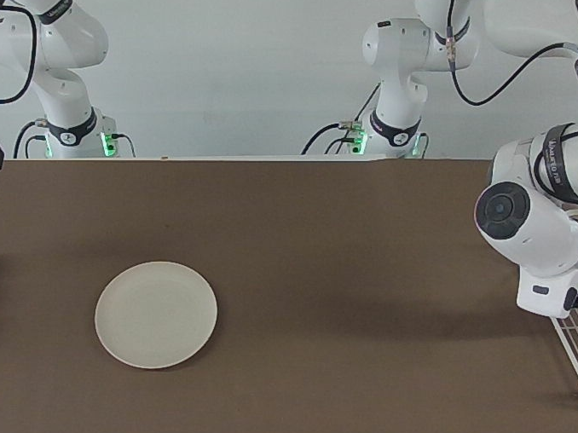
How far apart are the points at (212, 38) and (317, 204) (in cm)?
81.0
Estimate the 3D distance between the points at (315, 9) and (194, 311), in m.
1.108
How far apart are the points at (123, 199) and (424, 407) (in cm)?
74.5
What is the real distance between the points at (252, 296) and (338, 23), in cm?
105.7
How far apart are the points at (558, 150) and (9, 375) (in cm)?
90.7
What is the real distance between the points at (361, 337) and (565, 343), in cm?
37.0
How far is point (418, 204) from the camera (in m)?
1.170
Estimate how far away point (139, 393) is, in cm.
91.1
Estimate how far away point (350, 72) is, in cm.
178.2
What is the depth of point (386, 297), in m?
1.038
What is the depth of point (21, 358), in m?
0.943
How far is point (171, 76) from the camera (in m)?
1.767
